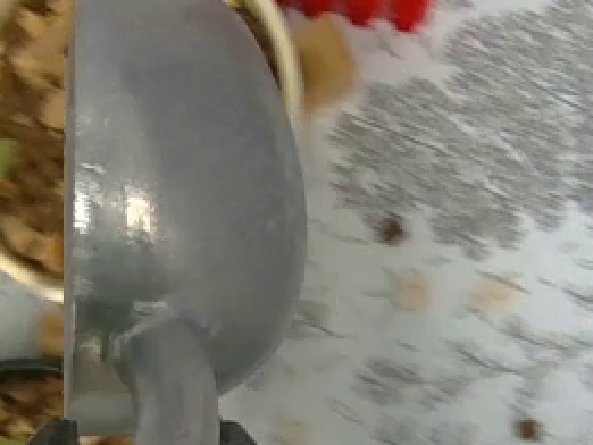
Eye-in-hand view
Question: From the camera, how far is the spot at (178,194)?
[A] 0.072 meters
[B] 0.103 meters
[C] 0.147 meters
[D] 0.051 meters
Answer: C

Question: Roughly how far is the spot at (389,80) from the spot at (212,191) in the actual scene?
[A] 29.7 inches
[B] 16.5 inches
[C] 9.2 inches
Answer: C

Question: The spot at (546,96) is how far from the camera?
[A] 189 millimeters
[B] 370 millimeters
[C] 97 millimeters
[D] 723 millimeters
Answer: B

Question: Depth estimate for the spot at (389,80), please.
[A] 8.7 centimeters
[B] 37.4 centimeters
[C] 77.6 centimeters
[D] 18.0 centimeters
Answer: B

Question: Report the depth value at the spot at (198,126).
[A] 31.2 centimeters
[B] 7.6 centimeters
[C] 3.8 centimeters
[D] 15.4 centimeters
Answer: D

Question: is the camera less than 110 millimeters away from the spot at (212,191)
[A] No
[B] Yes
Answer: A

